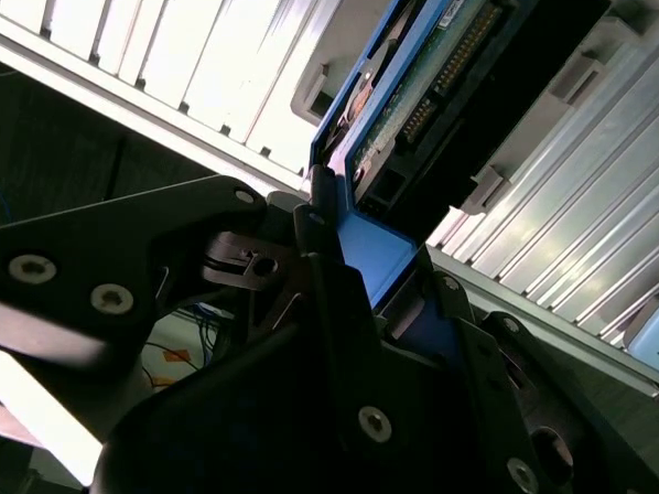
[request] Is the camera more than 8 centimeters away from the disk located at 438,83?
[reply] yes
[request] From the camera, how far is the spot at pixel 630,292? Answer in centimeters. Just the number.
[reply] 47.8
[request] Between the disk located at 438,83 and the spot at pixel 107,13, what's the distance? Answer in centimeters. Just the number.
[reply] 33.3
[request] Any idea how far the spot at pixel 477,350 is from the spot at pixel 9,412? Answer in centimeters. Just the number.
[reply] 9.1
